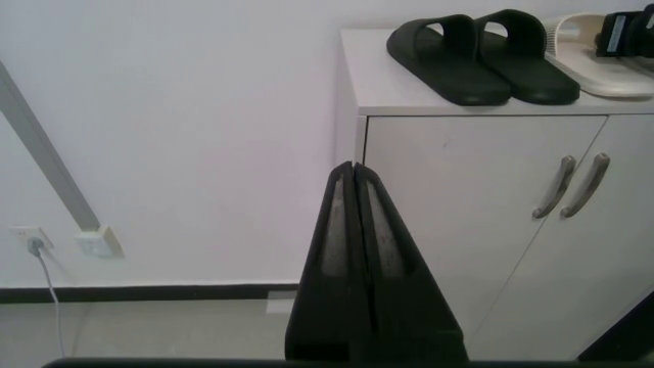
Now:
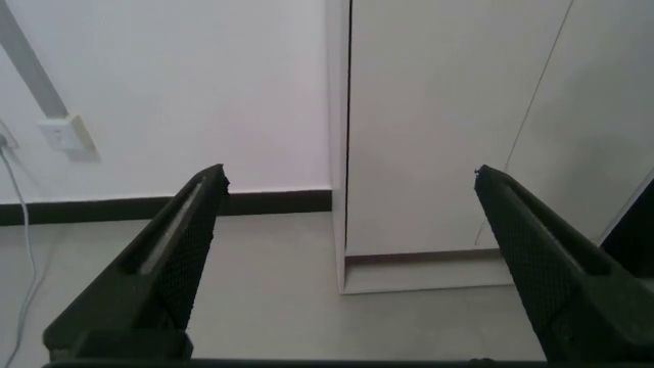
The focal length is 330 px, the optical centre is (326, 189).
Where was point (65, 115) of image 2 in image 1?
[98, 227]
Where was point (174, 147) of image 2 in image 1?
[192, 252]
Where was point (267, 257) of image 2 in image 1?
[271, 346]
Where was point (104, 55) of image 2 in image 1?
[136, 190]
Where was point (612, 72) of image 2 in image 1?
[561, 282]
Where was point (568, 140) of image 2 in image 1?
[527, 314]
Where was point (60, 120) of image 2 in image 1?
[94, 233]
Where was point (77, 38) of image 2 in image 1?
[113, 178]
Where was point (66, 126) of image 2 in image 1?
[99, 238]
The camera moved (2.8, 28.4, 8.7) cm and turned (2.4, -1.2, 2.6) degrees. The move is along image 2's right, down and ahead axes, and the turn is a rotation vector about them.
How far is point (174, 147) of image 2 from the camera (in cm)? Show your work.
In image 1: (192, 252)
Lens distortion: small
Without the rotation = (192, 252) rotated by (-2.4, 1.2, -2.6) degrees = (202, 272)
Shift in y = 272 - 147 = 125 px
Pixels from centre = 272 - 189 = 83 px
Depth = (focal length * move down - pixels from centre * move ahead) / shift = (330 * 28.4 - 83 * 8.7) / 125 = (9372 - 722.1) / 125 = 8649.9 / 125 = 69.2 cm
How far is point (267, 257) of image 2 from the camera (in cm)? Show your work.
In image 1: (271, 346)
Lens distortion: small
Without the rotation = (271, 346) rotated by (-2.4, 1.2, -2.6) degrees = (285, 365)
Shift in y = 365 - 257 = 108 px
Pixels from centre = 365 - 189 = 176 px
Depth = (focal length * move down - pixels from centre * move ahead) / shift = (330 * 28.4 - 176 * 8.7) / 108 = (9372 - 1531.2) / 108 = 7840.8 / 108 = 72.6 cm
